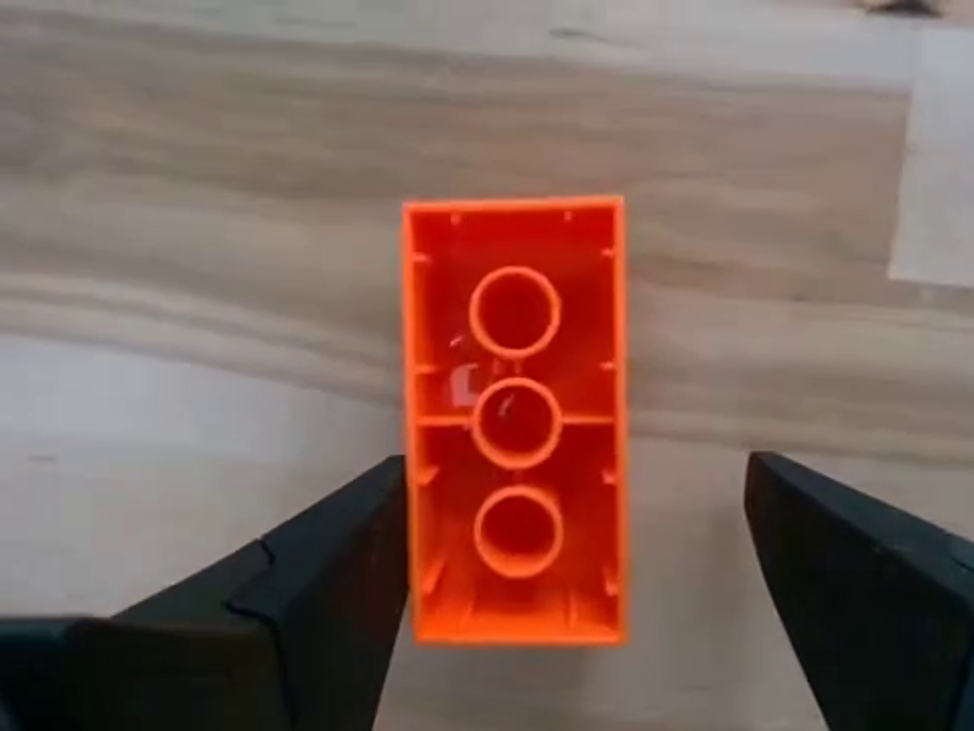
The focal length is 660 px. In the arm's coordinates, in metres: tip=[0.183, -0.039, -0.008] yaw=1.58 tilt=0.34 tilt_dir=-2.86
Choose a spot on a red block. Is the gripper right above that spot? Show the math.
Red block: at (516, 468)
Where the gripper would land: (592, 479)
Error right in the picture ≈ -0.011 m
Error up in the picture ≈ 0.004 m
Picture right, in the arm's axes = (cos(yaw), sin(yaw)) = (cos(1.58), sin(1.58)) = (-0.009, 1.000)
Picture up, in the arm's axes = (-sin(yaw), cos(yaw)) = (-1.000, -0.009)
Move = error right · picture right + error up · picture up = -0.011 · (-0.009, 1.000) + 0.004 · (-1.000, -0.009) = (-0.004, -0.011) m
New position = tip + move = (0.183, -0.039) + (-0.004, -0.011) = (0.179, -0.050) m
Distance to move = √((-0.004)² + (-0.011)²) = 0.012 m
Lined up (within 0.02 m)? 0.012 < 0.02, so yes
